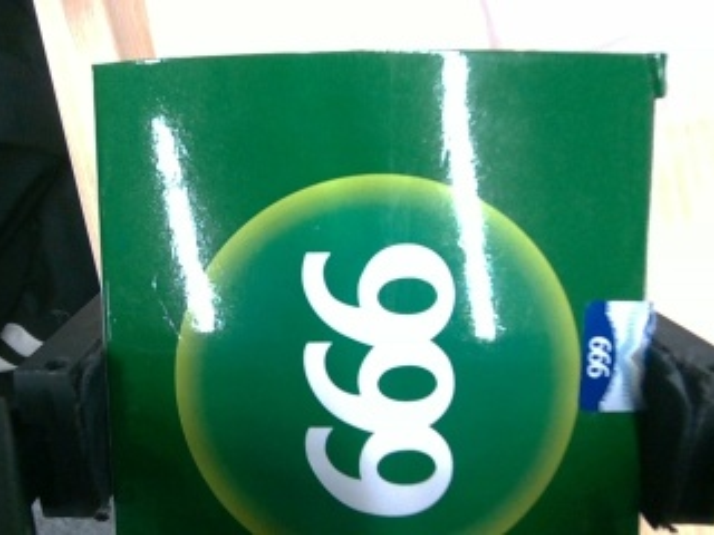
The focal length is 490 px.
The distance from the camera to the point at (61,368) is 2.5 inches.
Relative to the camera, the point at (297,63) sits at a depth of 2.5 inches.
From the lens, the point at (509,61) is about 2.6 inches away.
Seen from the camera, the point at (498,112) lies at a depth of 2.6 inches.
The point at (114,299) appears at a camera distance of 2.6 inches.
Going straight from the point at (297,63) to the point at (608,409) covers 2.6 inches.
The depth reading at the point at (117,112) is 2.5 inches.
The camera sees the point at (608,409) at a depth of 2.9 inches.
